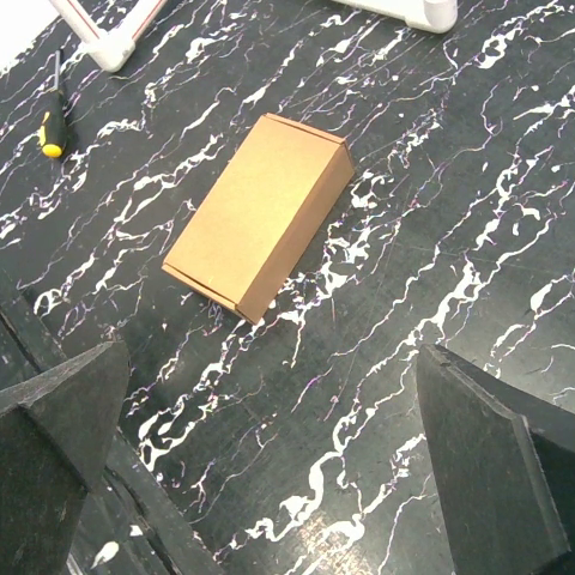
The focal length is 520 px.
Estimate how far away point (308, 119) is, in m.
0.553
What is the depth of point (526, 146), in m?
0.472
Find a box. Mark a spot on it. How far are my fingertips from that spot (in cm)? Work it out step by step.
Where the fingertips would meet: pixel (268, 354), depth ≈ 14.9 cm
Box: pixel (282, 182), depth ≈ 47.1 cm
Ahead = object depth - fingertip depth = 47.1 - 14.9 = 32.2 cm
Right of the fingertips ≈ -0.4 cm
Down from the fingertips ≈ -11.7 cm
Total distance = √(ahead² + right² + down²) = √(32.2² + (-0.4)² + (-11.7)²) = 34.3 cm
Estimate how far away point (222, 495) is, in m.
0.441
